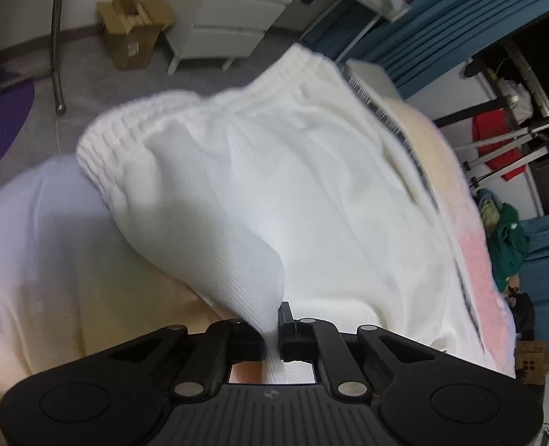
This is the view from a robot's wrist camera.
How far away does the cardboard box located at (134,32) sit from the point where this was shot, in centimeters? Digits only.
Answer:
80.5
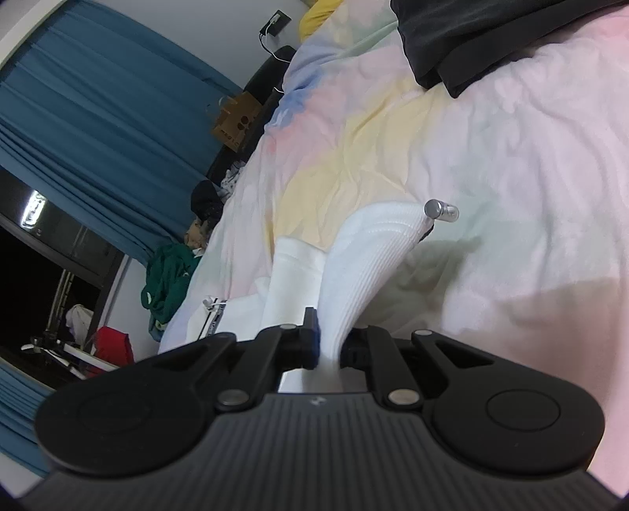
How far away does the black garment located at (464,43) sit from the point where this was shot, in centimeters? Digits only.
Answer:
23.6
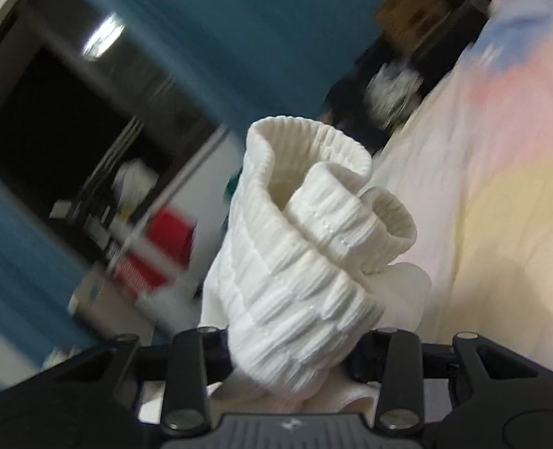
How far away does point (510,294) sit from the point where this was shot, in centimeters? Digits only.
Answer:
32.5
